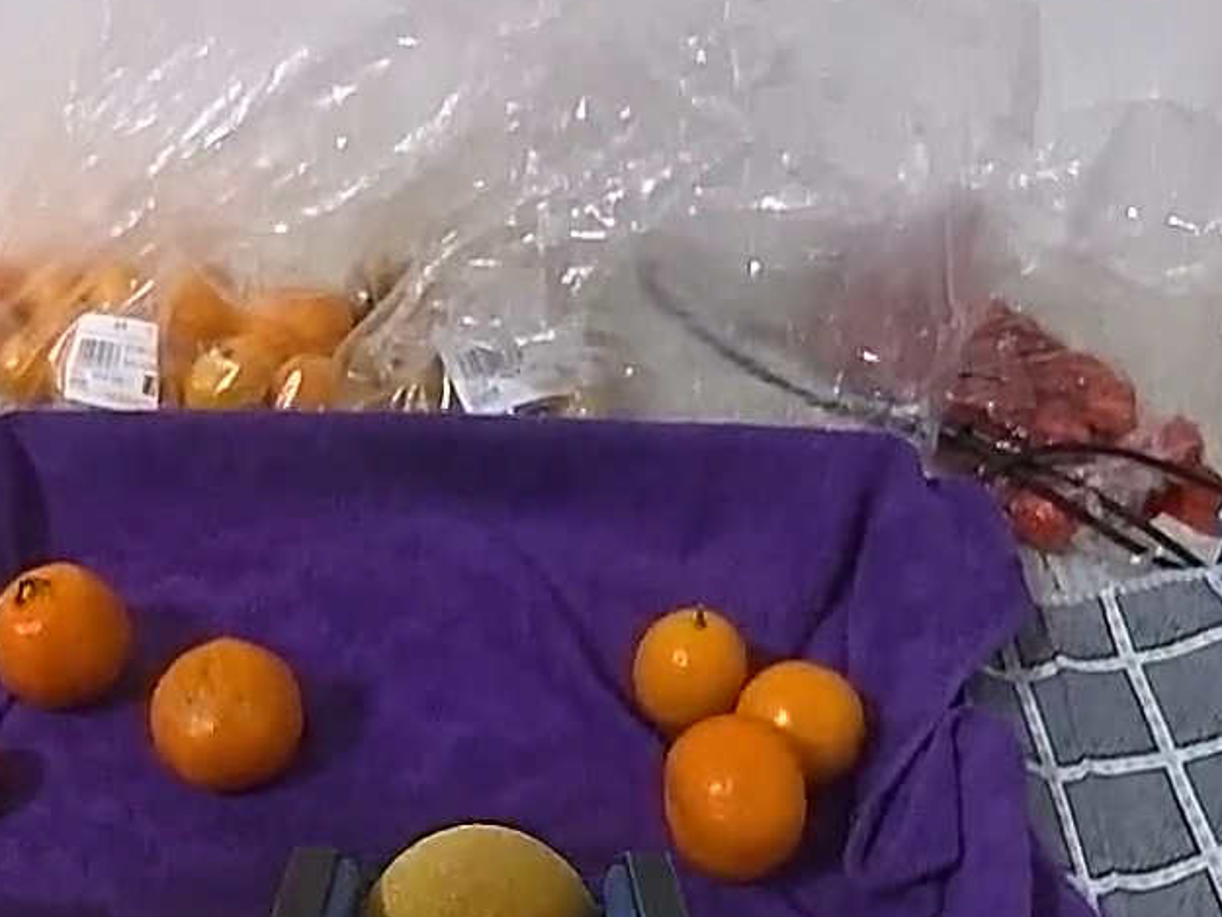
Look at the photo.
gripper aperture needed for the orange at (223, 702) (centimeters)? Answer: About 4 centimeters.
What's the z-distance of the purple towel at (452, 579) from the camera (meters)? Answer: Estimated at 0.39 meters.
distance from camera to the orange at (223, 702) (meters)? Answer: 0.31 meters or so.
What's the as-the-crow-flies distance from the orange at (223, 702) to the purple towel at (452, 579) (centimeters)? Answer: Best guess: 10 centimeters.
